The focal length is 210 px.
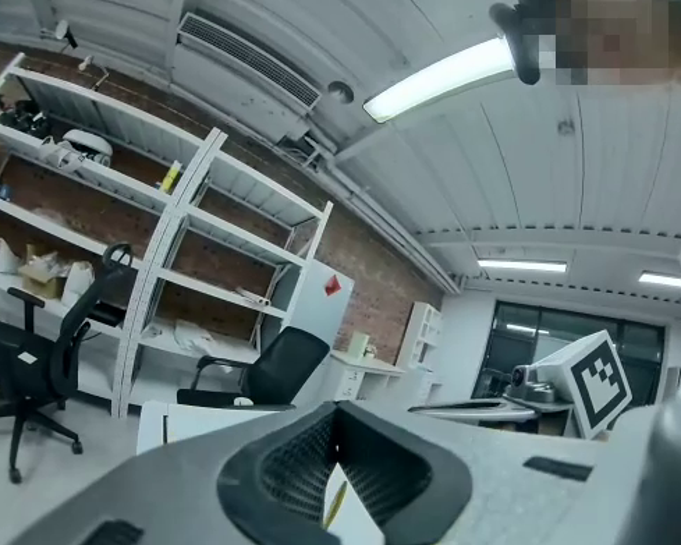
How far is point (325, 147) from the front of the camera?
2.015 meters

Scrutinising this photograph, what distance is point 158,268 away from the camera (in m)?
1.007

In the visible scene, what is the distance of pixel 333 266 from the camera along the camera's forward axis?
265.1 centimetres

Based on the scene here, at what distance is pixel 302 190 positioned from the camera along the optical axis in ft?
7.728

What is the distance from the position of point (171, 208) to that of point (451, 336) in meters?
4.865

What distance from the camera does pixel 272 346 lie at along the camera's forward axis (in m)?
1.247

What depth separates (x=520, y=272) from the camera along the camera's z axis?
125.56 inches

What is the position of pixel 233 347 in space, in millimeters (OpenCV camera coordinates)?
(-877, 601, 1524)

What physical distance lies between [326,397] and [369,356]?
1.095 m

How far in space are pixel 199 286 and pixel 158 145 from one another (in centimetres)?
117.2

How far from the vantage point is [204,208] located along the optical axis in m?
1.699

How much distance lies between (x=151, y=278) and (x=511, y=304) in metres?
5.563

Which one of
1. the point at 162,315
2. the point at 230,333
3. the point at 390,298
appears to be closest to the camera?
the point at 162,315

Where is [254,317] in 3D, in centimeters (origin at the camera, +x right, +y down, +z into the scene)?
(-87.2, 44.0, 198.9)

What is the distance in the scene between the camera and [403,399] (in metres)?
2.812

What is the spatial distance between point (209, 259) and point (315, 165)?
1.485 meters

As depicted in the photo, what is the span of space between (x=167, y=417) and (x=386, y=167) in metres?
2.712

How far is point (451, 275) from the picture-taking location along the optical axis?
14.557ft

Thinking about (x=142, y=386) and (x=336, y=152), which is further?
(x=336, y=152)

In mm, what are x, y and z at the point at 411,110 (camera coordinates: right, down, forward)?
(558, -1284, 1439)

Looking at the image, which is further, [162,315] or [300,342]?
[162,315]

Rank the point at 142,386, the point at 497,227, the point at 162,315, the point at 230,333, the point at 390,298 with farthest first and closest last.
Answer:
the point at 390,298 → the point at 497,227 → the point at 230,333 → the point at 162,315 → the point at 142,386
